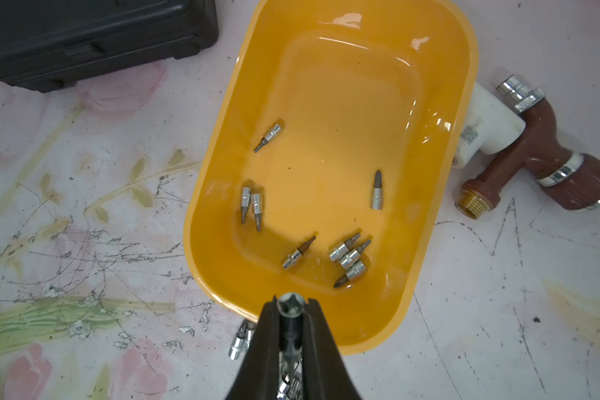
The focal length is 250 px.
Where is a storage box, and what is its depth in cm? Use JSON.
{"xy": [227, 107], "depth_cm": 18.7}
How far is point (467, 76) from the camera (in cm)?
16.5
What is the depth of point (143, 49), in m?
0.238
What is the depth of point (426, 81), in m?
0.222
